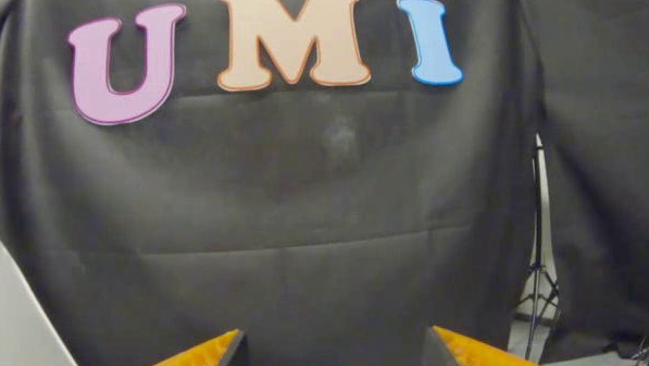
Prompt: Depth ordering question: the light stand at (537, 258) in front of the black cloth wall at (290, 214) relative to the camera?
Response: no

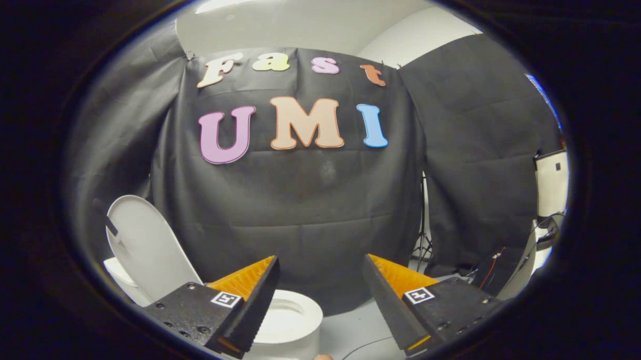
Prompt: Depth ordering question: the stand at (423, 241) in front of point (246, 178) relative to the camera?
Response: no

